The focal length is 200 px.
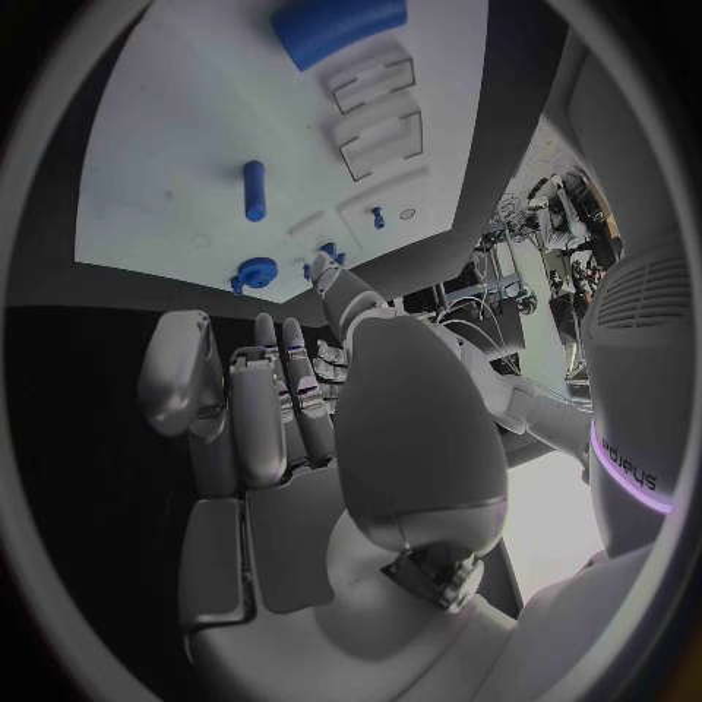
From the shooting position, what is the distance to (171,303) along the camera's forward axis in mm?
257

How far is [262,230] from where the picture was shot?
20.1 centimetres

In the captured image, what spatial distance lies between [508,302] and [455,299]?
50.7cm

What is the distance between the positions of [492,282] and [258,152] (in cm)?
162.1

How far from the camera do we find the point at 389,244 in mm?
315

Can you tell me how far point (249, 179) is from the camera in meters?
0.11

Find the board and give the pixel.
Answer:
(190,132)

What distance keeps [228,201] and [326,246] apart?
0.14 m

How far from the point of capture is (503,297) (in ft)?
4.31

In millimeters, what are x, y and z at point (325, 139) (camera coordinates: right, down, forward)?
(-16, -135, 123)

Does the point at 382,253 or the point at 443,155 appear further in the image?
the point at 382,253

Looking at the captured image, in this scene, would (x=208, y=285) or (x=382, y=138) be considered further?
(x=208, y=285)

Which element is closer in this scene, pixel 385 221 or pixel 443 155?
pixel 443 155

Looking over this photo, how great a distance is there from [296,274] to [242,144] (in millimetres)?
234

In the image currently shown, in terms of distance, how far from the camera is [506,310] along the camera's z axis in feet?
4.12

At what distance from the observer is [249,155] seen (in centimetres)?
10.9

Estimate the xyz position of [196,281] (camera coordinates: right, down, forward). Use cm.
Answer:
(-21.6, -7.9, 23.2)

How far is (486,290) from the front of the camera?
122.0 centimetres
